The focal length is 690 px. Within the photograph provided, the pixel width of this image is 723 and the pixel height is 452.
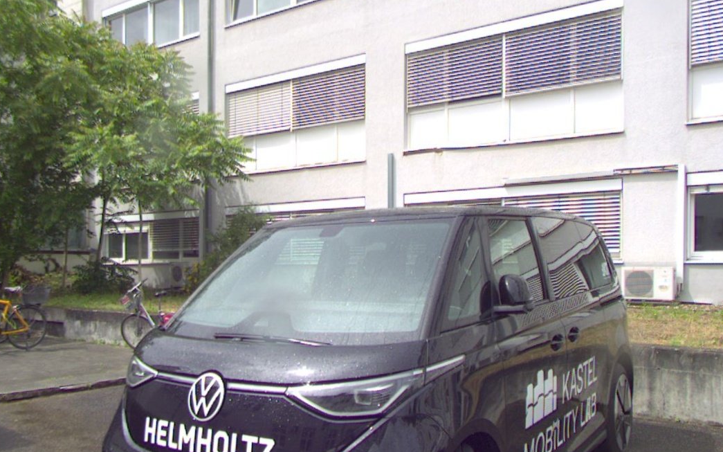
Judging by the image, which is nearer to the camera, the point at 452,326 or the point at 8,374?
the point at 452,326

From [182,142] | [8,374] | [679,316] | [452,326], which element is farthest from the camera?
[182,142]

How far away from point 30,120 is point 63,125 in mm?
643

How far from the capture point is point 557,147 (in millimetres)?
13209

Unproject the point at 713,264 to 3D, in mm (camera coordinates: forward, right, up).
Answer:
(11819, 5604, -612)

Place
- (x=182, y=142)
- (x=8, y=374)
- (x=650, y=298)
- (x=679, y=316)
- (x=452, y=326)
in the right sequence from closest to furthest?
1. (x=452, y=326)
2. (x=8, y=374)
3. (x=679, y=316)
4. (x=650, y=298)
5. (x=182, y=142)

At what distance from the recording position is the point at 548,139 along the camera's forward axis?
1331cm

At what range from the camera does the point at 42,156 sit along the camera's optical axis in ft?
44.7

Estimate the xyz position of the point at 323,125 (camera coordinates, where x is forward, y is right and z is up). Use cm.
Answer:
(1623, -93, 224)

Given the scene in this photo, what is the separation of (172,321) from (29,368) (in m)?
6.17

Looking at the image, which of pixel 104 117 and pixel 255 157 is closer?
pixel 104 117

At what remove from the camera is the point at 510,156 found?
1370cm

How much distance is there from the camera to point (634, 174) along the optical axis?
1248 centimetres

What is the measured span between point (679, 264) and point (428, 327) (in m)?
10.2

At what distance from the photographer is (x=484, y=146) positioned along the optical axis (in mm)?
13953

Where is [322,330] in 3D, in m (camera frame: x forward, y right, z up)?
(3.11, -0.18, -0.46)

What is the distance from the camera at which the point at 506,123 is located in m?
13.9

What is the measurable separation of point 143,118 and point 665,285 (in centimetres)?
1010

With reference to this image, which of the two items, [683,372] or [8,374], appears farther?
[8,374]

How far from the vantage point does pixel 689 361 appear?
6.89m

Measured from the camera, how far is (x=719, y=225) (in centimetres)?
1197

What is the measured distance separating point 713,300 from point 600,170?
8.99 ft

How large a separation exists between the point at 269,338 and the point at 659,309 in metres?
9.02
